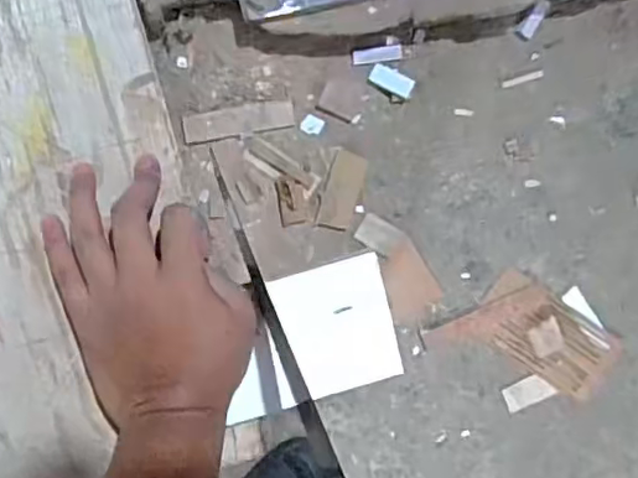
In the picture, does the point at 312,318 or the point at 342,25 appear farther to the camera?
the point at 342,25

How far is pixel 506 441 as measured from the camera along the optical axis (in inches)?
48.49

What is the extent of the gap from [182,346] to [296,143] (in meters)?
0.788

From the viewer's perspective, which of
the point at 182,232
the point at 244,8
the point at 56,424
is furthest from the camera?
the point at 244,8

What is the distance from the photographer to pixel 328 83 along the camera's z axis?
112.4 centimetres

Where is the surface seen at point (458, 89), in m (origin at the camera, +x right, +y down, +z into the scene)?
(0.226, -0.243, 1.158)

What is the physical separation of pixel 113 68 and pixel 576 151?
3.198 ft

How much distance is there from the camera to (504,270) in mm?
1202

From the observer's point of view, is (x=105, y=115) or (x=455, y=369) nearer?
(x=105, y=115)

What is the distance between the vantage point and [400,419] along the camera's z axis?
120.1cm

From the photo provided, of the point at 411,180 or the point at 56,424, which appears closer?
the point at 56,424

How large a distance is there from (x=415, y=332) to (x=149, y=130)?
2.814 feet

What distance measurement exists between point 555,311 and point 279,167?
531mm

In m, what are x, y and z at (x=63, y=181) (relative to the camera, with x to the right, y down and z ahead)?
(-0.153, -0.034, 0.406)

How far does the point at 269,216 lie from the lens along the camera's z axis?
1.127m

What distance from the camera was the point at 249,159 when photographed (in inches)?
44.11

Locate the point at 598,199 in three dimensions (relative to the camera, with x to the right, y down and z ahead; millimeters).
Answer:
(471, -66, 1218)

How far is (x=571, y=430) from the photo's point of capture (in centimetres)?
123.7

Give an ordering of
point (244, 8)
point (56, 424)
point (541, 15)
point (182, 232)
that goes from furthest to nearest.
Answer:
1. point (541, 15)
2. point (244, 8)
3. point (56, 424)
4. point (182, 232)

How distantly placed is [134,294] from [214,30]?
79.1 centimetres

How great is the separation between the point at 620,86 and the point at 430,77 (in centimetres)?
32.6

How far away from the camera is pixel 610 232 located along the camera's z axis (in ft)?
4.025

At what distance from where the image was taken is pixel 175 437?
35.6cm
